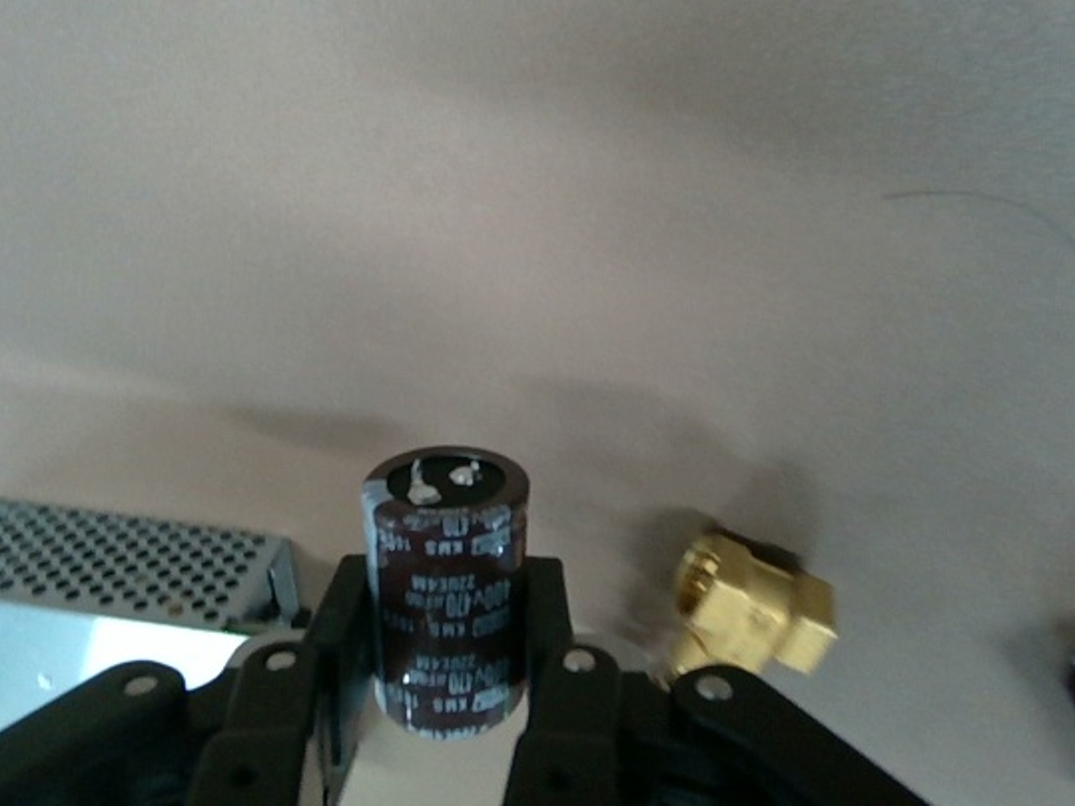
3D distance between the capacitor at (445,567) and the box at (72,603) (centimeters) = 14.0
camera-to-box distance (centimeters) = 21.3
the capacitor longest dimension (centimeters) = 5.3
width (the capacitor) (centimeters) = 2.8
